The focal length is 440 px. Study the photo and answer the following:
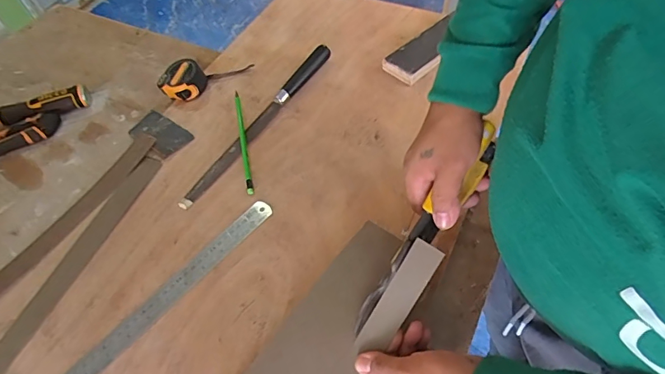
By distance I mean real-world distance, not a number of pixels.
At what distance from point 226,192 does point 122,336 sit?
202 millimetres

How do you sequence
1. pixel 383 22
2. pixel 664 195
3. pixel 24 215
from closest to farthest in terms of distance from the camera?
pixel 664 195, pixel 24 215, pixel 383 22

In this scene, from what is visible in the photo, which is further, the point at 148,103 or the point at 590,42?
the point at 148,103

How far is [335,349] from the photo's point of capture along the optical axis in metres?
0.427

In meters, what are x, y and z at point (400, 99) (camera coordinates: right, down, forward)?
(0.100, -0.128, 0.643)

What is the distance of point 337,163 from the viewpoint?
0.583 m

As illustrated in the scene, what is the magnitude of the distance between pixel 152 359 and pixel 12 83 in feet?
1.965

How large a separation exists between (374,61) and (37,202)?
525 mm

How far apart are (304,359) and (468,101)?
0.953ft

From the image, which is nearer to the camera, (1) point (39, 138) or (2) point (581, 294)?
(2) point (581, 294)

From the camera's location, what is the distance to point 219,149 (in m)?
0.605

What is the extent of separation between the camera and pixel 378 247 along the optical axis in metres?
0.474

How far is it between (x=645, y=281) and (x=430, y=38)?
0.531m

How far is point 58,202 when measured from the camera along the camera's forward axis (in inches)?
23.38

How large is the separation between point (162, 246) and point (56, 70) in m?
0.450

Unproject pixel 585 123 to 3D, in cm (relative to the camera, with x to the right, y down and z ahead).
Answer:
(14.6, -3.7, 25.3)

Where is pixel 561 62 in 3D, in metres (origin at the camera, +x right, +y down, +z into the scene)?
(0.137, -0.074, 0.262)

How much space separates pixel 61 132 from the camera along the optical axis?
66.4 cm

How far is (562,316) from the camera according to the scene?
0.320 metres

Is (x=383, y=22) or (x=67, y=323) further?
(x=383, y=22)

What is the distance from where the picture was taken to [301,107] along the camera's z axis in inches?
25.41

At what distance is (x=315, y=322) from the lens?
440mm

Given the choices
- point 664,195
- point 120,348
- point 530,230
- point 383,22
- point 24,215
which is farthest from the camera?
point 383,22
